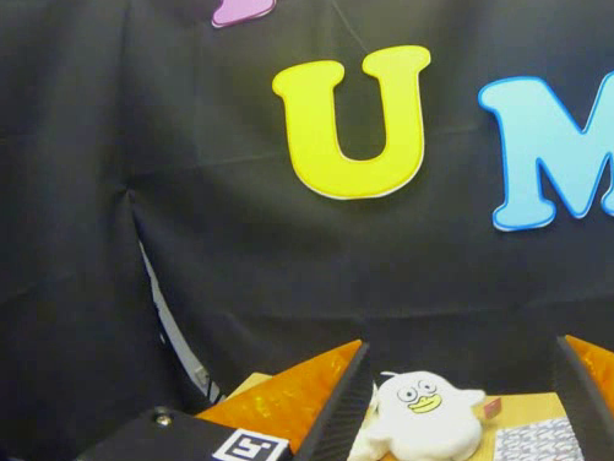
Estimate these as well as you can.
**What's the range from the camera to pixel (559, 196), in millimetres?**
Maybe 585 millimetres.

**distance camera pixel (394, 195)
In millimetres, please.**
738 millimetres or so.

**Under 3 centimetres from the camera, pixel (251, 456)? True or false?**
false

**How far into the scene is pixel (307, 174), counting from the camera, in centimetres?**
Its depth is about 82.7 centimetres.

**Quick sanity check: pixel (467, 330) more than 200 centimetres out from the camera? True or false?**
false

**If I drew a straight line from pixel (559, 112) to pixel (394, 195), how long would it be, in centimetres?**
About 35.2 centimetres, straight-line.

